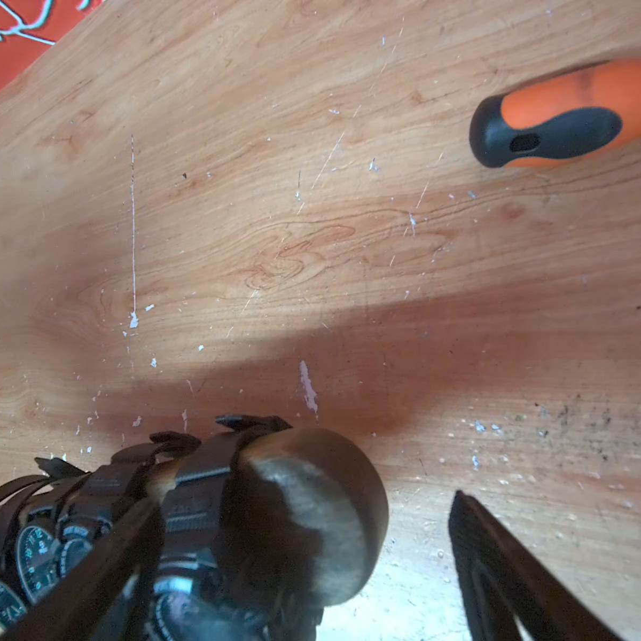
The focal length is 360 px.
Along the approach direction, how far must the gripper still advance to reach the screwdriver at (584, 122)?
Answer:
The screwdriver at (584, 122) is 0.094 m ahead.
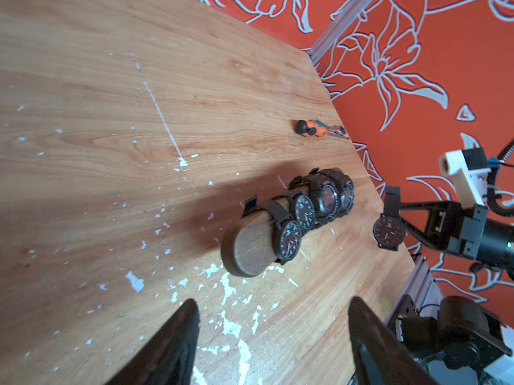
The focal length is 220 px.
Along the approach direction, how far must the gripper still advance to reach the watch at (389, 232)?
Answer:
The watch at (389, 232) is 0.195 m ahead.
